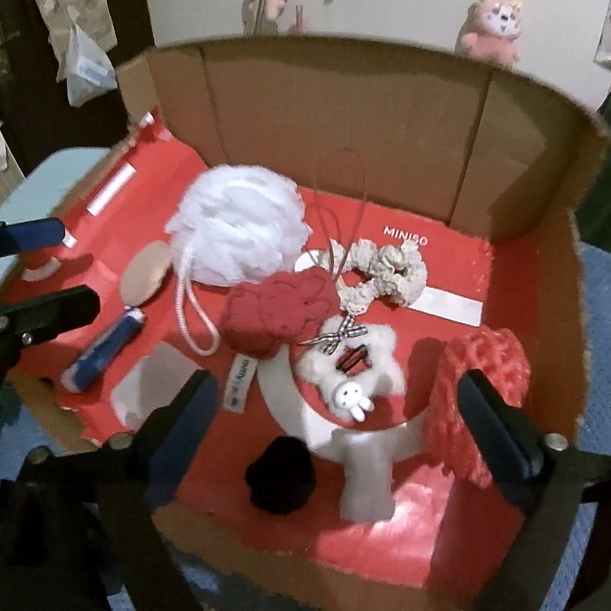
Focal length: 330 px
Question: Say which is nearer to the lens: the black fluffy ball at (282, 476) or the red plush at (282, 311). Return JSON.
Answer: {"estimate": "black fluffy ball"}

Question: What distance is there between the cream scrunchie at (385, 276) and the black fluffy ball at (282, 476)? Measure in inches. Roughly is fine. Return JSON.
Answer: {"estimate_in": 5}

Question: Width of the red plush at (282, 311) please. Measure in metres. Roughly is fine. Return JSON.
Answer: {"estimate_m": 0.04}

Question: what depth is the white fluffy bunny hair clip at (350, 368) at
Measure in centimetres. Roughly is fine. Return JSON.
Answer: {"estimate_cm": 18}

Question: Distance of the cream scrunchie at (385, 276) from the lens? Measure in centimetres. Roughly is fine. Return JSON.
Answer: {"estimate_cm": 20}

